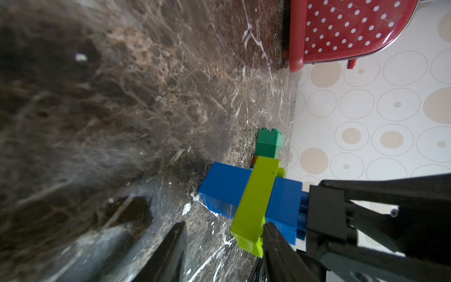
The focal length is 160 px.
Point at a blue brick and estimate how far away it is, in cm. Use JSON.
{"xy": [223, 187], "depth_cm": 13.0}
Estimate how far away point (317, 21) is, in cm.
28.9
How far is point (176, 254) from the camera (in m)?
0.076
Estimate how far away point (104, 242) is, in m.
0.075
